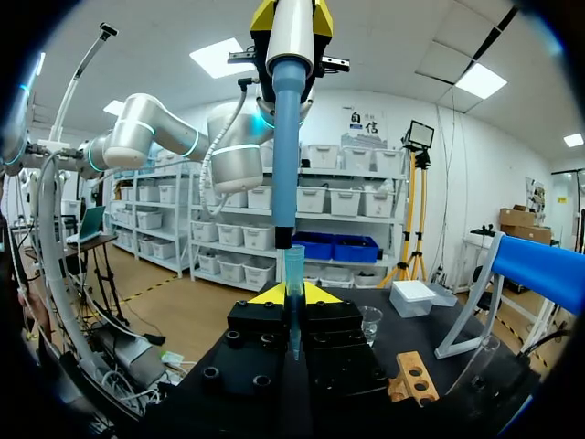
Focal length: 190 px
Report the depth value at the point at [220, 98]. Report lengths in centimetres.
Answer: 249 cm
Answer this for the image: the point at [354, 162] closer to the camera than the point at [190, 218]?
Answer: yes
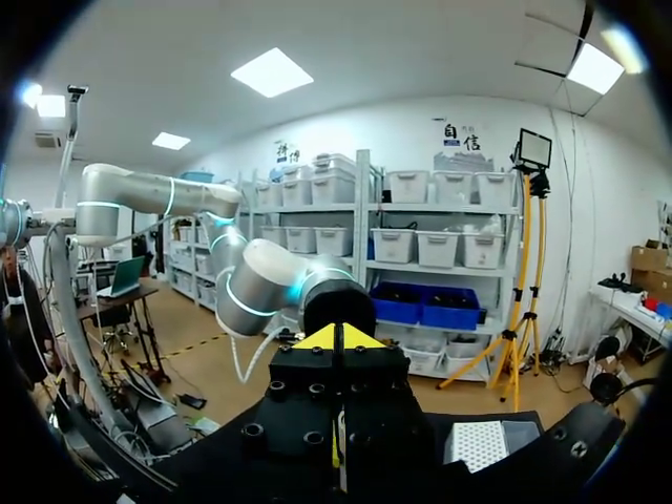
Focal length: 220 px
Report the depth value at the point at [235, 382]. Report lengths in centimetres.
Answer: 134 cm
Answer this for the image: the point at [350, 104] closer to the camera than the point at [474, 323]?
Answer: no
